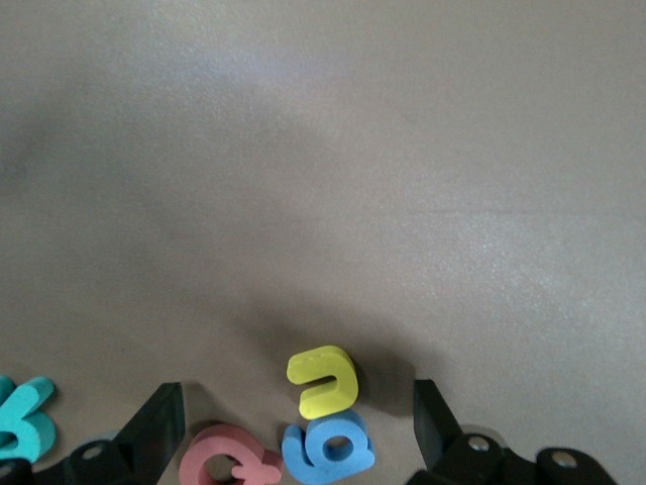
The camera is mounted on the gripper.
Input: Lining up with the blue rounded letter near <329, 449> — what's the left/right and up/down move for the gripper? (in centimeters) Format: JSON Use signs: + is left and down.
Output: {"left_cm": -1.2, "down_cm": 1.9}
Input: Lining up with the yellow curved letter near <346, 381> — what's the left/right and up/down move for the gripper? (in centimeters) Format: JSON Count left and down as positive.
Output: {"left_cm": -1.9, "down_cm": -1.1}
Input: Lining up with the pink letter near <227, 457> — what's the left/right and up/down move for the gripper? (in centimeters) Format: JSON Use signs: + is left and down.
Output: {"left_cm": 2.8, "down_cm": 2.4}
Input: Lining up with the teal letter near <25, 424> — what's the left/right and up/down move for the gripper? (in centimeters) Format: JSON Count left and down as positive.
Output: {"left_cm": 10.5, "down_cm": 0.8}
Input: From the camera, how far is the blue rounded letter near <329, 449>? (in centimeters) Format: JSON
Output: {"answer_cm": 15.2}
